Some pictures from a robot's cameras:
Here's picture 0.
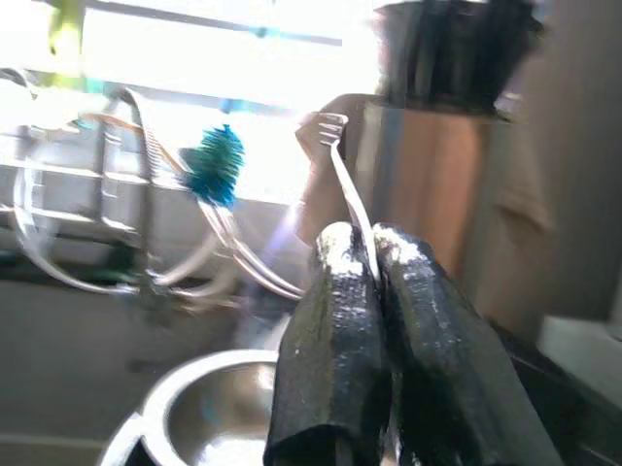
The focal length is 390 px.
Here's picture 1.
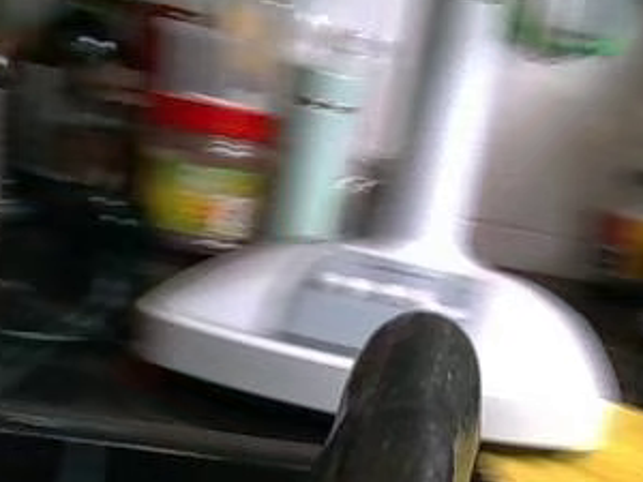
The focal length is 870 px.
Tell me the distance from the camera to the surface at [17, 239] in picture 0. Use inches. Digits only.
19.8
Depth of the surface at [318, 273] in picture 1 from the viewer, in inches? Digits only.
19.4
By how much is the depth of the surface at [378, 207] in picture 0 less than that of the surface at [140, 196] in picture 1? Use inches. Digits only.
14.1
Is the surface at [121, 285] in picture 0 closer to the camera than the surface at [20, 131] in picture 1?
Yep
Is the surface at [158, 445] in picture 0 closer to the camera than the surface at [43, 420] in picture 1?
Yep
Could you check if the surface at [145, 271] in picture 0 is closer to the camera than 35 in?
Yep
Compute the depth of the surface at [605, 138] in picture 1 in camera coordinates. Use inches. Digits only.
31.8
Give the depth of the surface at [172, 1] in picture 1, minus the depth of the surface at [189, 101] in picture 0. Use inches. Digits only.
9.0
